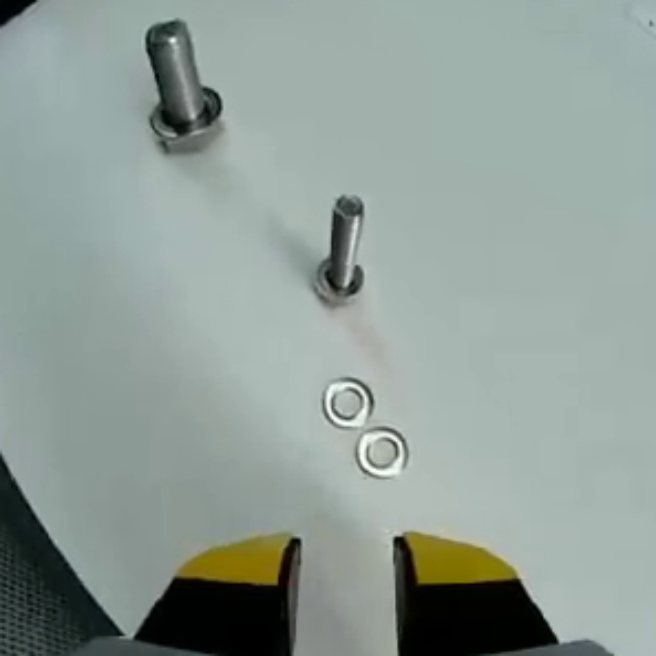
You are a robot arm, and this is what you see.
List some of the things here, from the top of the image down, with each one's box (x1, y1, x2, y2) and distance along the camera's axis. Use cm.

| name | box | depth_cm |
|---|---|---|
| metal bolt | [146, 20, 221, 150] | 19.2 |
| metal bolt | [316, 194, 364, 303] | 17.5 |
| metal washer | [356, 426, 409, 479] | 17.4 |

